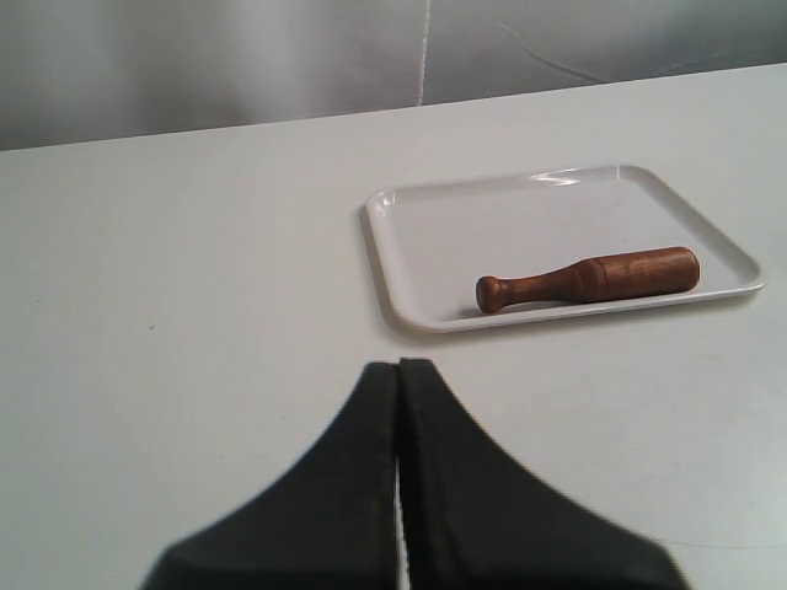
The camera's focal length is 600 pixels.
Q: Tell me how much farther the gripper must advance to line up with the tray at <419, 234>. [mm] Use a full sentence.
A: Moving straight along its axis, the tool tip reaches the level of the tray at <419, 234> after 351 millimeters.
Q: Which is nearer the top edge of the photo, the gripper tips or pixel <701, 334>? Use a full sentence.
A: Pixel <701, 334> is closer to the top edge than the gripper tips.
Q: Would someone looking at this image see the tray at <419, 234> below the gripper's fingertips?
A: No.
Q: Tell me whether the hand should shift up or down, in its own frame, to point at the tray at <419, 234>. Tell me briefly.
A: Go down.
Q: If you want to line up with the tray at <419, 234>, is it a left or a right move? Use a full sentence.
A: For alignment with the tray at <419, 234>, the direction of travel is right.
